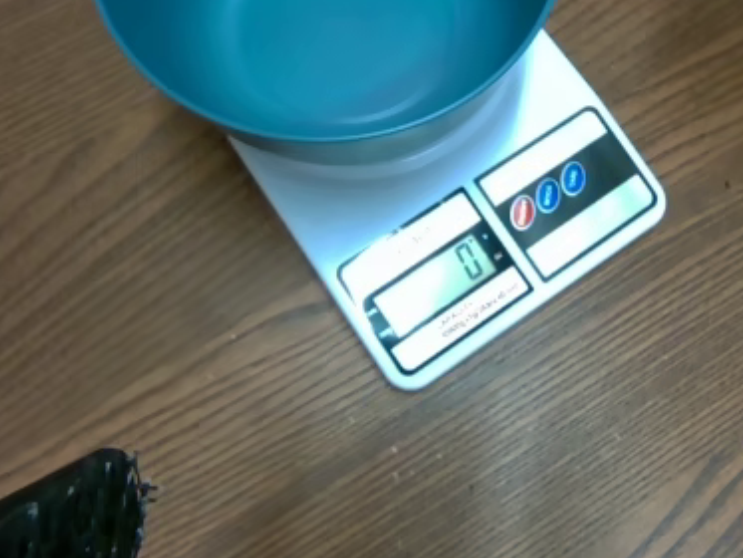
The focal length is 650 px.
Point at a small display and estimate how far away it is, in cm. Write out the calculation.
Position in the image: (461, 268)
Edge pixels: (386, 318), (485, 251)
Apparent size = √((485 − 386)² + (318 − 251)²) = 120 px
Physical size ≈ 5.2 cm
Distance = focal length × physical size / apparent size = 650 × 5.2 / 120 = 28.2 cm
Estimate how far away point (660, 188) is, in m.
0.298
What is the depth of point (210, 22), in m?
0.276
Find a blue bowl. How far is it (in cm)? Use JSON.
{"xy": [323, 16], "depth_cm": 28.6}
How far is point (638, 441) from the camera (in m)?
0.285
